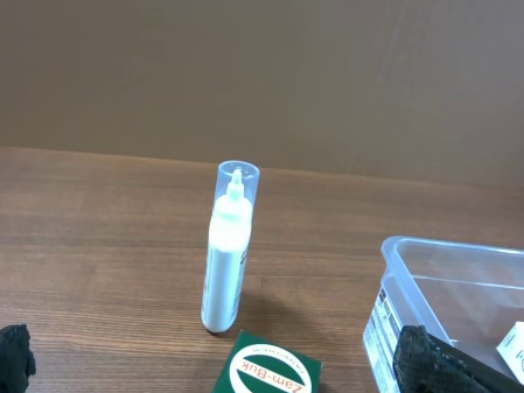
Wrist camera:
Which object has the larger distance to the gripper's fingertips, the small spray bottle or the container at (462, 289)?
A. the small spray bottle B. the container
B
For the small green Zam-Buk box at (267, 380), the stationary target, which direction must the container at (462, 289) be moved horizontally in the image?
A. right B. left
B
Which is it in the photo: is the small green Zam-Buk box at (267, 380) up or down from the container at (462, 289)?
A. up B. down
B
